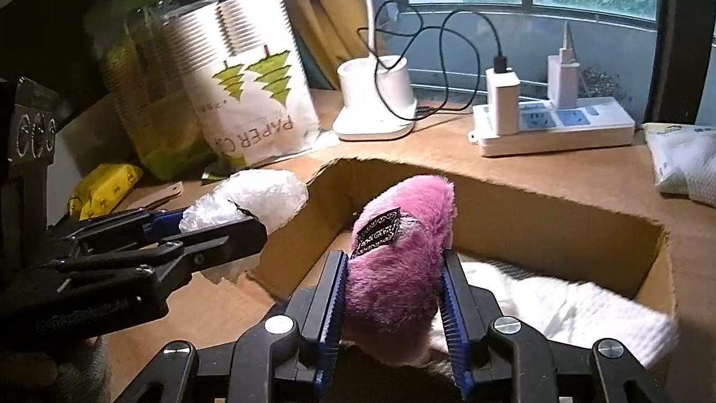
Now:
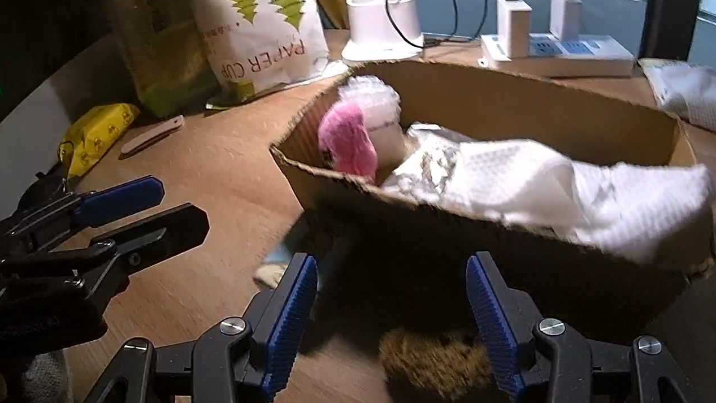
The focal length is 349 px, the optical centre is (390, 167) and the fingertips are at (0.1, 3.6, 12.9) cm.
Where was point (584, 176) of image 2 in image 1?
[541, 302]
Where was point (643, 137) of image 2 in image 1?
[623, 245]
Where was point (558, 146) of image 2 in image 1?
[527, 256]
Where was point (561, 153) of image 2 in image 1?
[524, 271]
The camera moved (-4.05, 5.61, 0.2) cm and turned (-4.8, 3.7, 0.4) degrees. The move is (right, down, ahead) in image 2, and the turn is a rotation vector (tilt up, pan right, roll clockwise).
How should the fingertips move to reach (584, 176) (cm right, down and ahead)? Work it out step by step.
Match in image 1: (541, 302)
Lens distortion: too large to triangulate
Depth by eye ≈ 18.1 cm
Right of the camera ≈ 11.3 cm
Down from the camera ≈ 0.5 cm
Offset = (right, down, depth) - fingertips = (11.3, 0.5, 18.1) - (0.1, 3.6, 12.9) = (11.2, -3.1, 5.2) cm
Would closing now pinch that exact spot? no
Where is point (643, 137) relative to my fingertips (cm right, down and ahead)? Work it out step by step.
Match in image 1: (623, 245)
Lens distortion: too large to triangulate
Depth by eye ≈ 20.2 cm
Right of the camera ≈ 18.3 cm
Down from the camera ≈ -2.1 cm
Offset = (right, down, depth) - fingertips = (18.3, -2.1, 20.2) - (0.1, 3.6, 12.9) = (18.2, -5.7, 7.3) cm
Would closing now pinch that exact spot? no
